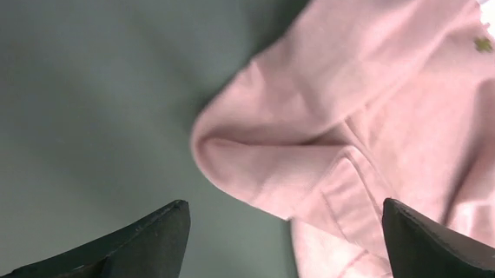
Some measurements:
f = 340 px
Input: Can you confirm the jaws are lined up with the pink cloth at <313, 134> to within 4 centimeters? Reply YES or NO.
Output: YES.
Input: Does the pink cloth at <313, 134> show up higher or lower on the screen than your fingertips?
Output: Higher.
